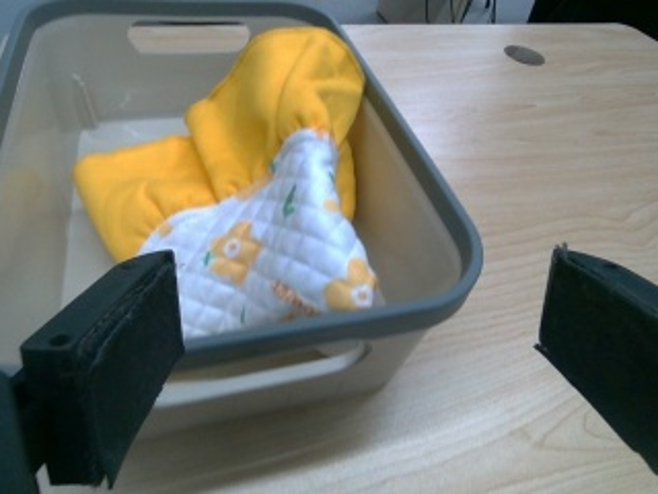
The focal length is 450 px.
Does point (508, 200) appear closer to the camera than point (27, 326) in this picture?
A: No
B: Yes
A
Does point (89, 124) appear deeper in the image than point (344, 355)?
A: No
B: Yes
B
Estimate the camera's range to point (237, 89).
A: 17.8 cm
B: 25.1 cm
B
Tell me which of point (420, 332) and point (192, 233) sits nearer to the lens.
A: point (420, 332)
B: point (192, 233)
A
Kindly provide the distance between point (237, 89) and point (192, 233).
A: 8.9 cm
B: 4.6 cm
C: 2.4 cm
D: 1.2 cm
A
